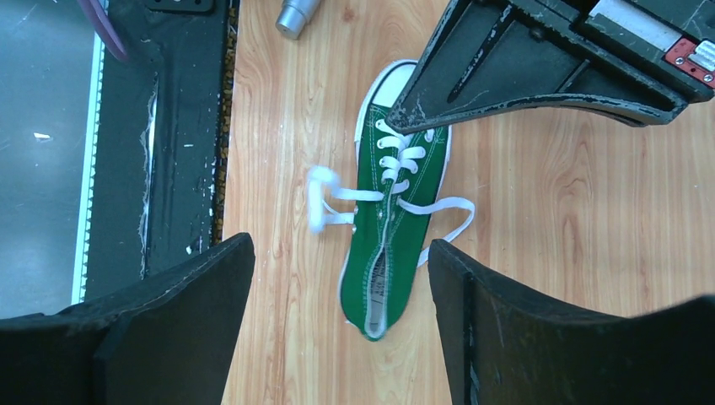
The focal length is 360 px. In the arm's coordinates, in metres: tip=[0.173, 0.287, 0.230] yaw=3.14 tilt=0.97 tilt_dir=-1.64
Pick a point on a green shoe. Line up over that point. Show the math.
Green shoe: at (403, 160)
Where the gripper would land: (330, 238)
Gap right in the image ~ 0.064 m
Gap up in the image ~ 0.069 m
Image right, in the arm's axes = (cos(yaw), sin(yaw)) = (cos(3.14), sin(3.14)) = (-1.000, 0.002)
Image up, in the arm's axes = (-sin(yaw), cos(yaw)) = (-0.002, -1.000)
Move = gap right * image right + gap up * image up = 0.064 * (-1.000, 0.002) + 0.069 * (-0.002, -1.000) = (-0.064, -0.069) m
New position = tip + move = (0.173, 0.287) + (-0.064, -0.069) = (0.109, 0.218) m
Length of the move = sqrt((-0.064)**2 + (-0.069)**2) = 0.094 m
Lined up to begin with (within 0.02 m)? 0.094 >= 0.02, so no
